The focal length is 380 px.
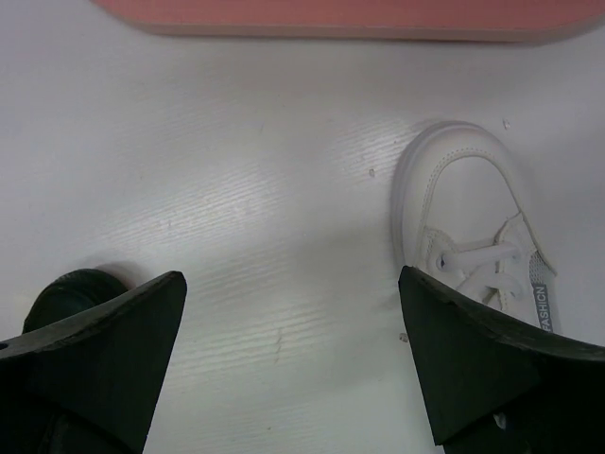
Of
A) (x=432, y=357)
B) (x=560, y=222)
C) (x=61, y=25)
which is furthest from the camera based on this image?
(x=61, y=25)

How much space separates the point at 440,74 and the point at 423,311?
0.180m

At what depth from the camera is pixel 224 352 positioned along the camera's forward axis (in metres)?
0.271

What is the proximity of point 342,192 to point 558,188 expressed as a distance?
0.138m

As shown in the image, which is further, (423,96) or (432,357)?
(423,96)

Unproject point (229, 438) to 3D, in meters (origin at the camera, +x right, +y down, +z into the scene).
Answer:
(-0.056, 0.156, 0.276)

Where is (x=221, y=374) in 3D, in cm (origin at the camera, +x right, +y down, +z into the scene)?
(-6.1, 10.6, 27.3)

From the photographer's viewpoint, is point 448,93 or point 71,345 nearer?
point 71,345

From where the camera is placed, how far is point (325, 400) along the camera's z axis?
0.266 metres

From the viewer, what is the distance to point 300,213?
10.10 inches

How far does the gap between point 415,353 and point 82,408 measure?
0.333 feet

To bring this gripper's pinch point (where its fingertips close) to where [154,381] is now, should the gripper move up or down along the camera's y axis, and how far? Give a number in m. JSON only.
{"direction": "down", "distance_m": 0.029}

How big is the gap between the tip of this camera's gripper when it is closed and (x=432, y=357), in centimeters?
6.0

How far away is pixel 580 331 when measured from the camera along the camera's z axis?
0.243 m

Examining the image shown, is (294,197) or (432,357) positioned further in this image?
(294,197)

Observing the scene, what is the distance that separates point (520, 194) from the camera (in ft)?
0.781

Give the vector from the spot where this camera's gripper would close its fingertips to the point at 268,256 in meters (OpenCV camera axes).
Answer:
(-0.019, 0.000, 0.112)

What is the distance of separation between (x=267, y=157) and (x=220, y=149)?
3.3 centimetres

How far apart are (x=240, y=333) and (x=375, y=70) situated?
0.665 feet

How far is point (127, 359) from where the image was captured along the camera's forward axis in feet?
0.331

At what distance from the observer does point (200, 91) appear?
0.257m

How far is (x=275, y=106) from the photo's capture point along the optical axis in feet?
0.828

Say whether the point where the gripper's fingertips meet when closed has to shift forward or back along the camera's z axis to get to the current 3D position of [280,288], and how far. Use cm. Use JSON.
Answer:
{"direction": "forward", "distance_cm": 11.3}

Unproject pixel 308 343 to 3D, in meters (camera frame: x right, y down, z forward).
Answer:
(0.003, 0.080, 0.263)

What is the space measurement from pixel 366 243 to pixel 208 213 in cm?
11.2

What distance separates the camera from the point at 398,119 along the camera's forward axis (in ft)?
0.802

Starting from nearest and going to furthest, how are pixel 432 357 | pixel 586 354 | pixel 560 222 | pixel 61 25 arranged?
1. pixel 586 354
2. pixel 432 357
3. pixel 560 222
4. pixel 61 25
